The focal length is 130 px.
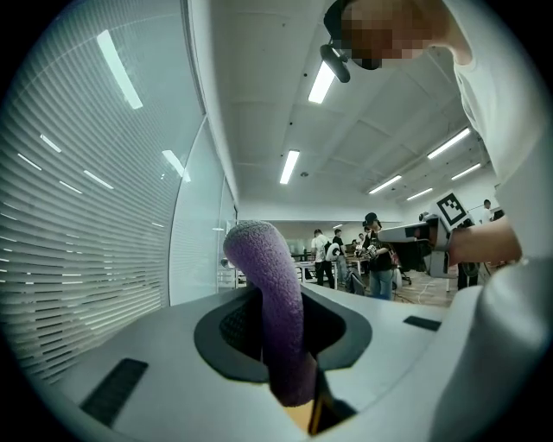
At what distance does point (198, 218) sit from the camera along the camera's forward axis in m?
1.149

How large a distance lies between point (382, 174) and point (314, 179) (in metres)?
2.709

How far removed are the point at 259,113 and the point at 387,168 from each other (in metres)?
4.537

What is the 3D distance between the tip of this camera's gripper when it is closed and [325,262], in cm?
315.2

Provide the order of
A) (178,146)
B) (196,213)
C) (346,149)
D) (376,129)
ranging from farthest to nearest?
(346,149) > (376,129) > (196,213) > (178,146)

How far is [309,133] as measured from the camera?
2.785 metres

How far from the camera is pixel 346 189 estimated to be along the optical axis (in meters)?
5.000

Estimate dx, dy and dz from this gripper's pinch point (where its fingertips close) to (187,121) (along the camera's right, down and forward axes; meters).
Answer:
(-0.717, -0.811, 0.625)

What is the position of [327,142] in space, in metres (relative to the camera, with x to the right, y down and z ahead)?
(1.264, -2.033, 3.050)

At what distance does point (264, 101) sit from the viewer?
6.426 ft

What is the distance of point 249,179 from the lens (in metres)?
4.511

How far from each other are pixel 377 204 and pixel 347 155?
3.205m

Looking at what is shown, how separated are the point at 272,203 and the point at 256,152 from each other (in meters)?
1.790

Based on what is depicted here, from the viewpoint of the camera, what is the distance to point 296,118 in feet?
7.857

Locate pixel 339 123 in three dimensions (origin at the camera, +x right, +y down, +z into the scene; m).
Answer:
(1.377, -2.206, 2.449)

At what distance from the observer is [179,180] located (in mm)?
778

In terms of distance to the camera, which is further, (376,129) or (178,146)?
(376,129)

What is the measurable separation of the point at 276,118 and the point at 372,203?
207.89 inches

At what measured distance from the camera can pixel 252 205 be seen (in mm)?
4371

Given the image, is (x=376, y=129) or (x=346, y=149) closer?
(x=376, y=129)

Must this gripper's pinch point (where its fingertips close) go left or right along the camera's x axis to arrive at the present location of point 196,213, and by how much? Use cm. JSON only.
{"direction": "left", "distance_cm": 78.1}

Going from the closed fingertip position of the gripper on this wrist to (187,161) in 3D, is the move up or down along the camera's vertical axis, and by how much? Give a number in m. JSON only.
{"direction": "up", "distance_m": 0.511}

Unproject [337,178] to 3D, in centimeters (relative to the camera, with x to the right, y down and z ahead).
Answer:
(219.9, -156.1, 457.3)

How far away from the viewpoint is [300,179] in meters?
4.725

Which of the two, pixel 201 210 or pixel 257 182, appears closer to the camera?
pixel 201 210

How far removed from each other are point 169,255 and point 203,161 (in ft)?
3.210

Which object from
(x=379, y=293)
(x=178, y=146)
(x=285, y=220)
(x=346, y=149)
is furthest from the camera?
(x=285, y=220)
